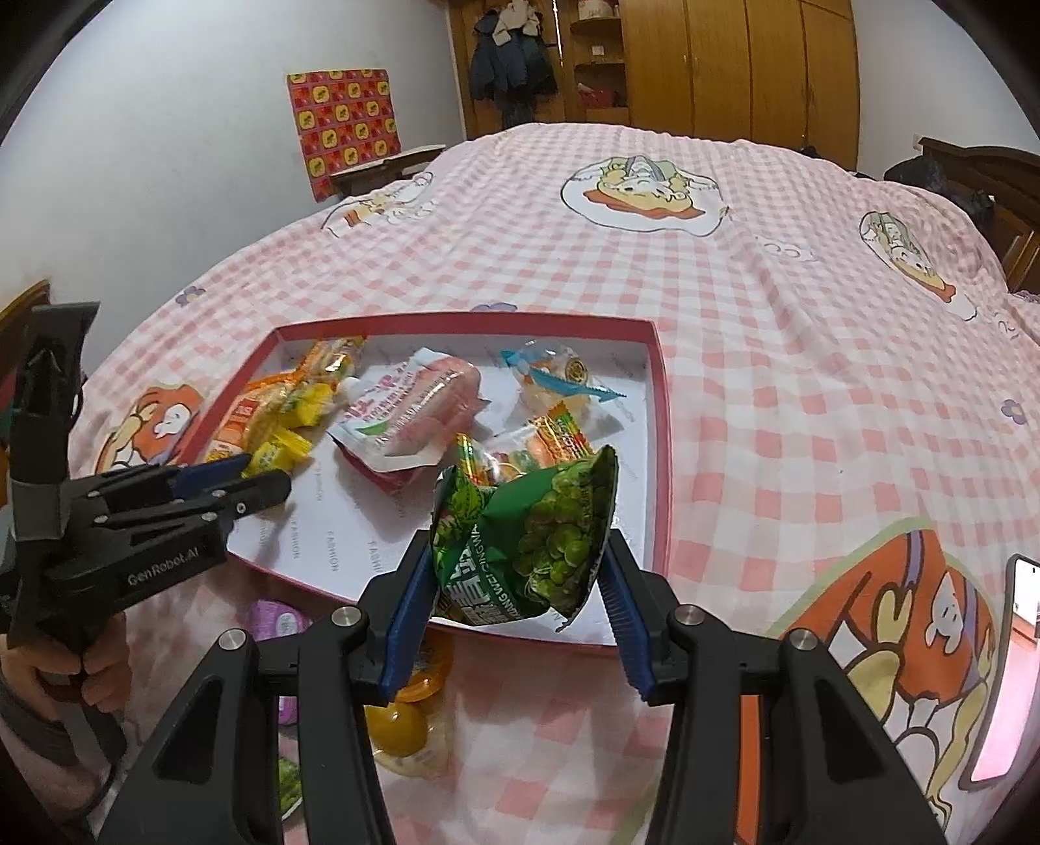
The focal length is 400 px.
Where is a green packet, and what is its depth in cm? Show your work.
Location: (518, 550)
Edge pixels: (433, 530), (606, 539)
Apparent span = sqrt((606 - 433)**2 + (539 - 530)**2) = 173 px
Physical span ~ 4.6 cm
Depth = focal length * physical span / apparent span = 400 * 4.6 / 173 = 10.6 cm
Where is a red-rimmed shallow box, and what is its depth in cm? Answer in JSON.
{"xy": [341, 532], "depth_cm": 18.3}
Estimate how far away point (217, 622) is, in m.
0.16
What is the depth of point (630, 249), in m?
0.40
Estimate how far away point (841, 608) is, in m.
0.12
